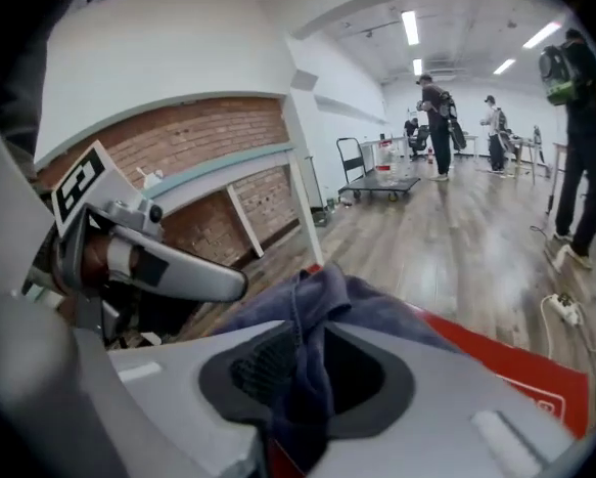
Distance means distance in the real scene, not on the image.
the spot at pixel [430, 235] distance from the spot at pixel [329, 215]: 1.1 m
shallower of the spot at pixel [284, 115] and the spot at pixel [334, 113]: the spot at pixel [284, 115]
distance camera to the spot at pixel [199, 294]: 0.1 m
the spot at pixel [307, 188] range from camera: 1.9 m
the spot at pixel [199, 294] to the spot at pixel [334, 113] straight line: 3.2 m
